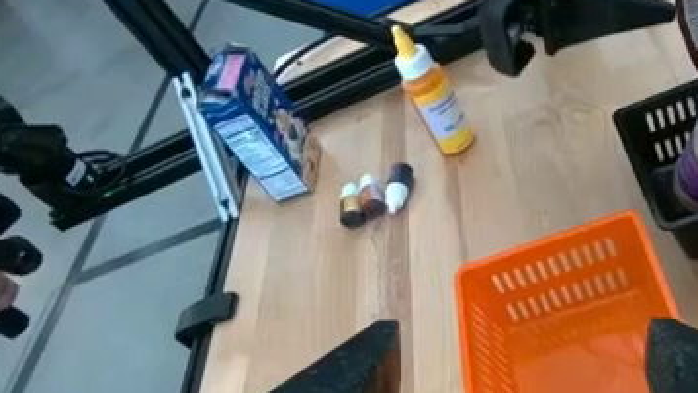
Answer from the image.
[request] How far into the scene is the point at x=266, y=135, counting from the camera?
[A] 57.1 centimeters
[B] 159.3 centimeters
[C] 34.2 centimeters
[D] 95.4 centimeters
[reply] A
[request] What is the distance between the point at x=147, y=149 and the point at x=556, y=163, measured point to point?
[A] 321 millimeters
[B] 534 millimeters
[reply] B
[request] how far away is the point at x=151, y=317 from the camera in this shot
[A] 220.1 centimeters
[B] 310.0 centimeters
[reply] A
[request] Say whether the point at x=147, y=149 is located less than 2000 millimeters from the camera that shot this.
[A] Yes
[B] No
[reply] A
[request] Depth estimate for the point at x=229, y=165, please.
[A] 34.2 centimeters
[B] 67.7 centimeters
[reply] B
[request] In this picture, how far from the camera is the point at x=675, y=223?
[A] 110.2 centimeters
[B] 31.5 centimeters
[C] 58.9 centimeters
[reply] B
